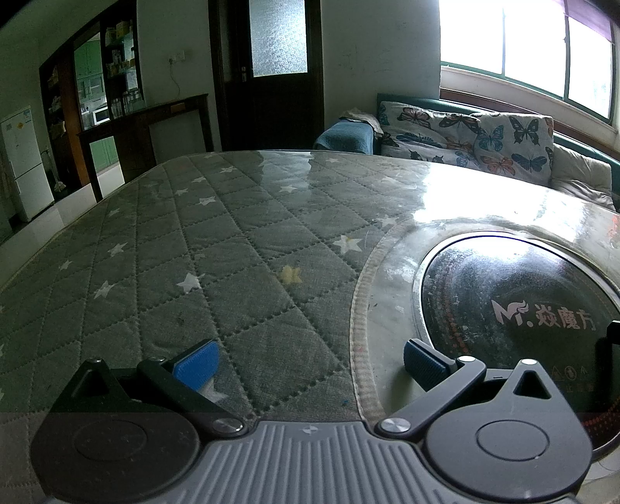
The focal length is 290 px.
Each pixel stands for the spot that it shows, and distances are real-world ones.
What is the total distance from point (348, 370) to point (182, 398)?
0.10 metres

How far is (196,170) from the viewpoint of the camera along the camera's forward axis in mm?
443

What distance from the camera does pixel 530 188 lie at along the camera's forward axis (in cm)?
37.7

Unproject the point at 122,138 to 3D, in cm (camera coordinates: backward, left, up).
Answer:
(-223.6, 195.0, 137.0)

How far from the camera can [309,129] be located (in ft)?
6.71

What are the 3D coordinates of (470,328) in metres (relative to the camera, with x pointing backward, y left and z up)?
(-0.170, -0.105, -0.037)

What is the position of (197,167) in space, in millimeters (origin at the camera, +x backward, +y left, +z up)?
(-459, 205, 187)

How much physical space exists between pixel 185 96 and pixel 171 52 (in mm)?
460

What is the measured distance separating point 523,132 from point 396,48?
96.0 centimetres

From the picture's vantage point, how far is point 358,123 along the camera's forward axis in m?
1.34

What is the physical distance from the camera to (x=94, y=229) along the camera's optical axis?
0.30 m

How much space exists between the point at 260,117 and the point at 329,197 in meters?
2.22

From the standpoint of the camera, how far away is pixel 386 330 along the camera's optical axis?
173 mm

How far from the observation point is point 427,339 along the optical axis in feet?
0.55

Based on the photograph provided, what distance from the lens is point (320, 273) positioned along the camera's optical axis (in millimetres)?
215

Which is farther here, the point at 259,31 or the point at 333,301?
the point at 259,31

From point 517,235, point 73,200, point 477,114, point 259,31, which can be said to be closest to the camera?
point 517,235

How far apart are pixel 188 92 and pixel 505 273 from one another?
2562mm

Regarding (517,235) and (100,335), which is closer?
(100,335)

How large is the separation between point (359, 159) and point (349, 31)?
5.548ft

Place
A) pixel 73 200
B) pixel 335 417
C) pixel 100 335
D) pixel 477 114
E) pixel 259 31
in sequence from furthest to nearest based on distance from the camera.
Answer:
pixel 73 200
pixel 259 31
pixel 477 114
pixel 100 335
pixel 335 417

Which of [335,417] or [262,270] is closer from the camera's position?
[335,417]

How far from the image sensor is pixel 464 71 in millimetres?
1730
